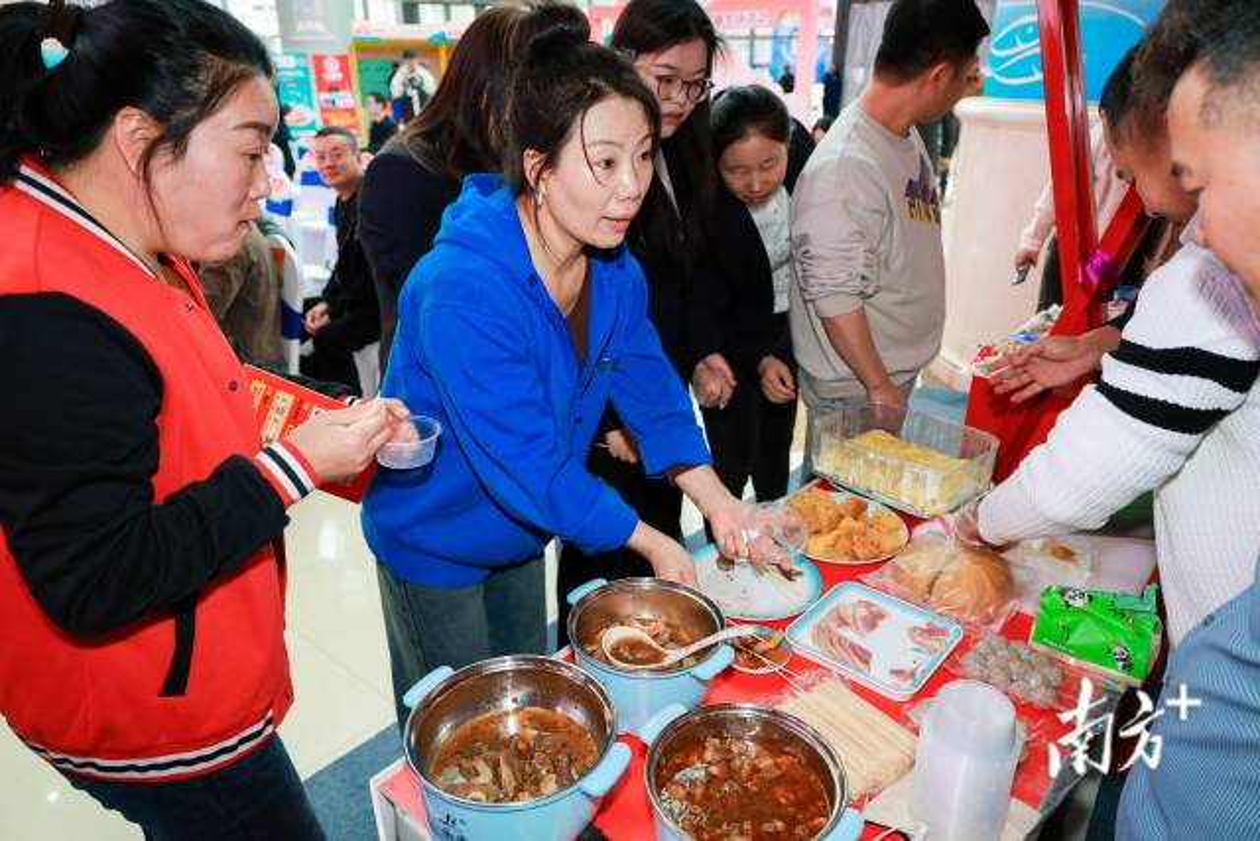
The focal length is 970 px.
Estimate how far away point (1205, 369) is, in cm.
123.6
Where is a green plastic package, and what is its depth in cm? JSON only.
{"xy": [1101, 631], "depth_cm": 146.9}
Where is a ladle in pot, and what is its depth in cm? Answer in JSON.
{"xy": [656, 652], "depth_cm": 140.5}
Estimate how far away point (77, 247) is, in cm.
113.5
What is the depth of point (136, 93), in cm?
113.9
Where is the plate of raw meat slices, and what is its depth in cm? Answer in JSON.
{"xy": [875, 639], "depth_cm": 157.1}
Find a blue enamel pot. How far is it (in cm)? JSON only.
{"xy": [646, 607], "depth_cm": 151.1}
